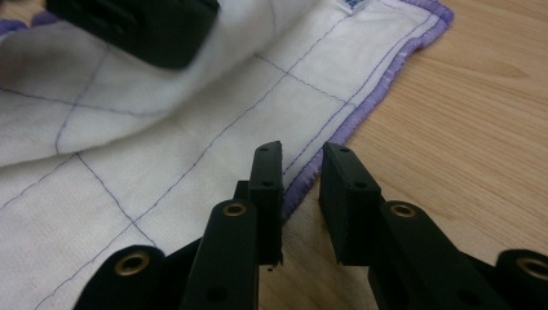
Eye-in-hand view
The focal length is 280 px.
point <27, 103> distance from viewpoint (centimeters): 10.8
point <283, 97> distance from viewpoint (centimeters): 11.9
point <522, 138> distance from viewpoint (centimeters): 12.2
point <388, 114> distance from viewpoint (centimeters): 13.1
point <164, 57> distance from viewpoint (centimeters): 7.6
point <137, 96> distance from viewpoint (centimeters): 10.6
